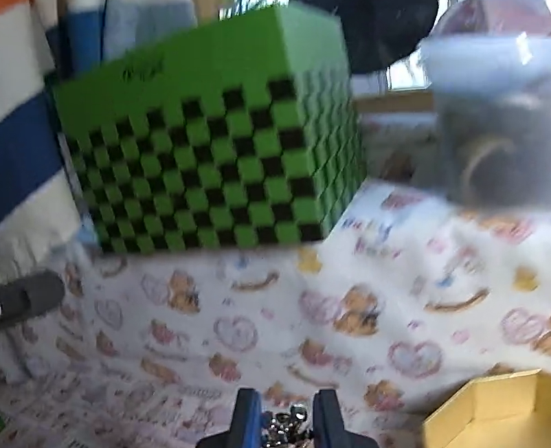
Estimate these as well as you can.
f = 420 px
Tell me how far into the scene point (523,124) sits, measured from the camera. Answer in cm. 20.0 cm
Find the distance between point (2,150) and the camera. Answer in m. 0.270 m
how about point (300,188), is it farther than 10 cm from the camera Yes
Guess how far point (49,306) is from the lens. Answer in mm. 168 mm
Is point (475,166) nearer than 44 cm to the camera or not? Yes
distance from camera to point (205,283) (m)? 0.299 m
